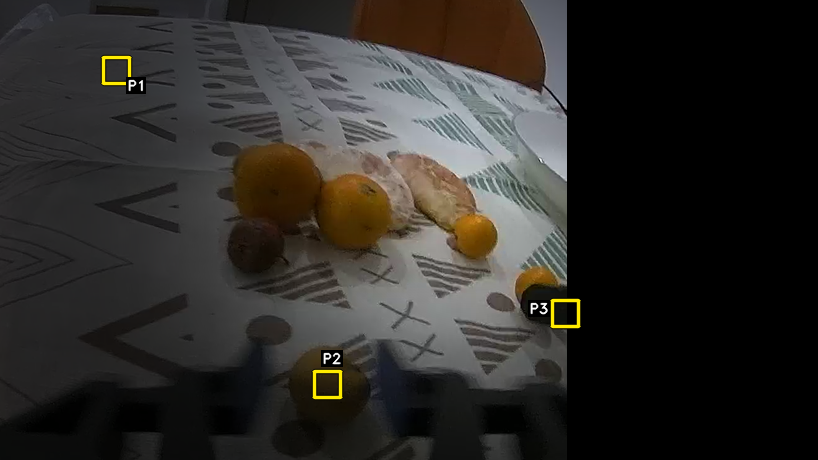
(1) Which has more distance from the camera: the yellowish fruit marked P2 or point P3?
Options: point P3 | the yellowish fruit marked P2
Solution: point P3
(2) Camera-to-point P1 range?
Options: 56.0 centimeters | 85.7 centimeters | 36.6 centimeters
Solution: 36.6 centimeters
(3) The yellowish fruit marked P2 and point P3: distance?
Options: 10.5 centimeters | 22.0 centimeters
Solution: 10.5 centimeters
